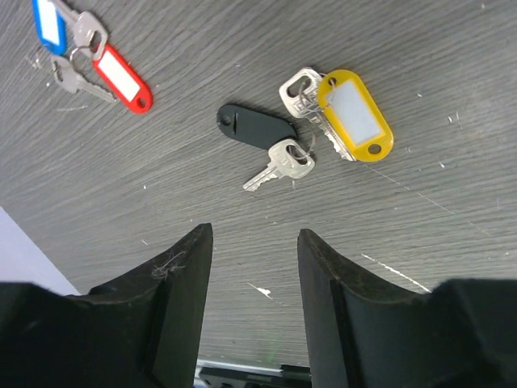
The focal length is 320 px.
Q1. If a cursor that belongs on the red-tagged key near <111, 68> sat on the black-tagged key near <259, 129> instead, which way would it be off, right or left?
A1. right

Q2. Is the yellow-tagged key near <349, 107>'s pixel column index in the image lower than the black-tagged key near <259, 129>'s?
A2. no

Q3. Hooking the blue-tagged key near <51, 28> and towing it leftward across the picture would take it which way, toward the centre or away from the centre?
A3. away from the centre

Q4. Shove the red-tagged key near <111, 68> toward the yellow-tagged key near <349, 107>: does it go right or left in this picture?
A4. right

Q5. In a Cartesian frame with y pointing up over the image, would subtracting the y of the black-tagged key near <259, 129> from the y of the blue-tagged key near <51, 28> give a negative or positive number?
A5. positive

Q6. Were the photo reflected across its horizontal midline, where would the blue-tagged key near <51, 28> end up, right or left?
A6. left

